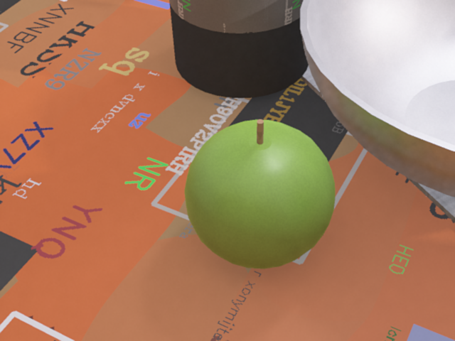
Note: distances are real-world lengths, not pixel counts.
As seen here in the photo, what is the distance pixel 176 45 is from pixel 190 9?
0.035 meters

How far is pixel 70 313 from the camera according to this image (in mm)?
266

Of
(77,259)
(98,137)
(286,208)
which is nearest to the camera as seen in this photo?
(286,208)

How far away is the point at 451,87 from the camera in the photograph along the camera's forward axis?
351 millimetres

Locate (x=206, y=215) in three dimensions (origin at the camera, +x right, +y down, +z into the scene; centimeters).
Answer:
(-0.8, 1.7, 25.1)

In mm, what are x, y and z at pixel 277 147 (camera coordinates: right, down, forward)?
(19, -9, 250)

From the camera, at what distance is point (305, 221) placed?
24.7 centimetres

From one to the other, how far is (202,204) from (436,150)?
86 mm

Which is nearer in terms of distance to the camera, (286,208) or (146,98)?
(286,208)

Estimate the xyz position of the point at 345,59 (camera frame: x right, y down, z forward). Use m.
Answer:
(0.059, -0.056, 0.337)

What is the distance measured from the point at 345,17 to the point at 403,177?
8.9cm

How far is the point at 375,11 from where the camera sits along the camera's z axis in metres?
0.355

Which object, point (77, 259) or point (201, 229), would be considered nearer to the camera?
point (201, 229)

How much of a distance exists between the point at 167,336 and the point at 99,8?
24.6 cm

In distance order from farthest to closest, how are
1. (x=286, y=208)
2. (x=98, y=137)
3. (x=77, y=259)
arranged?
(x=98, y=137)
(x=77, y=259)
(x=286, y=208)

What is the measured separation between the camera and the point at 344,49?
33.9 cm

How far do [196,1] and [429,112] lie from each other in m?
0.127

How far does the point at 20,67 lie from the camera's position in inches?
15.17

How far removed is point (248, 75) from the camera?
345 millimetres

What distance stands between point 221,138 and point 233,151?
0.45 inches

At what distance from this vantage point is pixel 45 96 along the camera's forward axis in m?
0.366

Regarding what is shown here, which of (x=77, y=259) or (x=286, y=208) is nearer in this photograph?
(x=286, y=208)

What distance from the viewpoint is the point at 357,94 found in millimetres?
332
